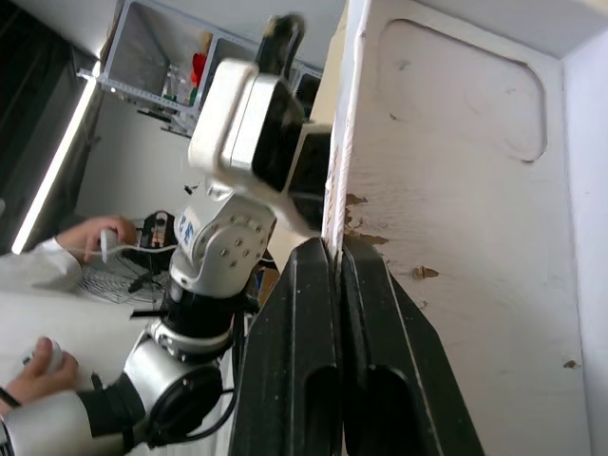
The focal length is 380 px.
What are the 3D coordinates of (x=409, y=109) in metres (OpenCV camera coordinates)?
(0.039, -0.041, 0.130)

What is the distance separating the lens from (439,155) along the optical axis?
0.427 ft

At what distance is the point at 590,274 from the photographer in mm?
126

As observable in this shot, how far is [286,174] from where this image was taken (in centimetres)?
16.4

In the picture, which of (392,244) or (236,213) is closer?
(392,244)

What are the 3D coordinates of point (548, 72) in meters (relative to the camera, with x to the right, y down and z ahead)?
(0.101, -0.062, 0.150)

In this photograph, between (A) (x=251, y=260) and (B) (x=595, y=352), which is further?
(A) (x=251, y=260)

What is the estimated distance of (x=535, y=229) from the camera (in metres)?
0.131

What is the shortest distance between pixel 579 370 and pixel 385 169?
0.092 m

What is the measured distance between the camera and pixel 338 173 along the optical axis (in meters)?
0.094

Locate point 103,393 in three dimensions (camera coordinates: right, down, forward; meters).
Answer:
(-0.147, 0.125, 0.278)

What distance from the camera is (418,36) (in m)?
0.138

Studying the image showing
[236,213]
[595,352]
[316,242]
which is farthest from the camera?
[236,213]

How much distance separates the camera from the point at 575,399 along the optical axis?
4.66 inches

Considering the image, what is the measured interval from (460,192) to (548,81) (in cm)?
6.8

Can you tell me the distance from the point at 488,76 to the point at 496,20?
2.0 centimetres

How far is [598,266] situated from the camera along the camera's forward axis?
0.124 metres

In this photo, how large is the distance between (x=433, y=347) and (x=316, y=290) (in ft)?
0.072

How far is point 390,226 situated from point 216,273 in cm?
16.4

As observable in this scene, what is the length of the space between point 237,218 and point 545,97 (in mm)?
172

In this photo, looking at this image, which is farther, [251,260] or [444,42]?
[251,260]

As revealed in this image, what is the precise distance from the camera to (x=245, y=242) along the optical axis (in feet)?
0.829

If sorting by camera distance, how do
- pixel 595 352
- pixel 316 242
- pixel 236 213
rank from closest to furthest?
pixel 316 242 < pixel 595 352 < pixel 236 213
